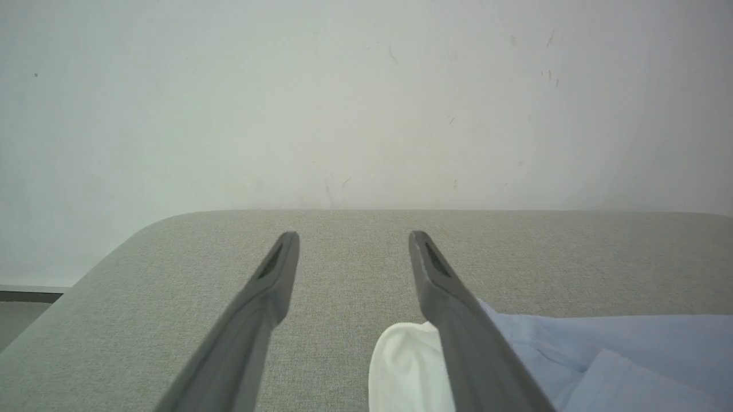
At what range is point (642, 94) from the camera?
1.666 feet

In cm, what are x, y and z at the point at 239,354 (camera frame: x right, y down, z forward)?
(-2.8, 3.4, 6.2)

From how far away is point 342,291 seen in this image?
283mm

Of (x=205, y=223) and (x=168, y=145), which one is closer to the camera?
(x=205, y=223)

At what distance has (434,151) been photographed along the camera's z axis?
563mm

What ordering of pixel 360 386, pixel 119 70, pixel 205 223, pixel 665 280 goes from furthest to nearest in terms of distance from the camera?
1. pixel 119 70
2. pixel 205 223
3. pixel 665 280
4. pixel 360 386

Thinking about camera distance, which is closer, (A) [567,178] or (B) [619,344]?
(B) [619,344]

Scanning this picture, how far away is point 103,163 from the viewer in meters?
0.573

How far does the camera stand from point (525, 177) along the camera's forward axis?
1.934 ft

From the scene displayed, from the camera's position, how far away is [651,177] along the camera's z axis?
591 millimetres

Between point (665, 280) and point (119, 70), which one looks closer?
point (665, 280)

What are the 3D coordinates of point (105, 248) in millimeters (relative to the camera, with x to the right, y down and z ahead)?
(-636, 115, 680)

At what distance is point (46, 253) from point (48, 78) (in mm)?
473

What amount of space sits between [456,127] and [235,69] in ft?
1.360

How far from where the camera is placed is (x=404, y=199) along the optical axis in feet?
2.014

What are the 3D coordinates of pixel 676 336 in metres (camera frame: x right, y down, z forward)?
(0.266, 0.114, 0.225)

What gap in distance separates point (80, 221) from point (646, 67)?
1.222 metres

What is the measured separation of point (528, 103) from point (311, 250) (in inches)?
18.61

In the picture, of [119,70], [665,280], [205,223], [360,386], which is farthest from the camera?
[119,70]

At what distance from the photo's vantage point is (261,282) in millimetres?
82

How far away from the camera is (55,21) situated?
17.60 inches

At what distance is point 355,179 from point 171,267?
1.169ft

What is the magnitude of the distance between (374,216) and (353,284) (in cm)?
16.6
